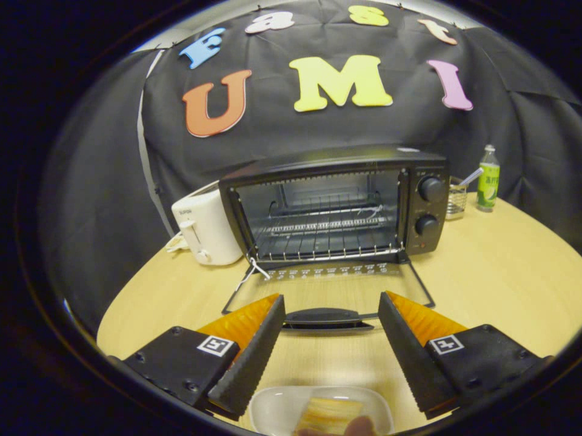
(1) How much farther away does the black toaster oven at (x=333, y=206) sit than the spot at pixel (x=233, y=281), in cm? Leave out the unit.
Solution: 10.1
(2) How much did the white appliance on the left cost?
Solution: Can't tell its price from a photo.
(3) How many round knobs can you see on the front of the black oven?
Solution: There are two knobs.
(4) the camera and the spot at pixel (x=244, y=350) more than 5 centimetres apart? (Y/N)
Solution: Y
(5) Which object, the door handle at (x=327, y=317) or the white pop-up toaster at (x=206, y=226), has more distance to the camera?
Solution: white pop-up toaster
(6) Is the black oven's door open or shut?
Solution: It's open, folded down toward the gripper.
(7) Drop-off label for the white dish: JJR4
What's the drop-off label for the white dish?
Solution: JJR4
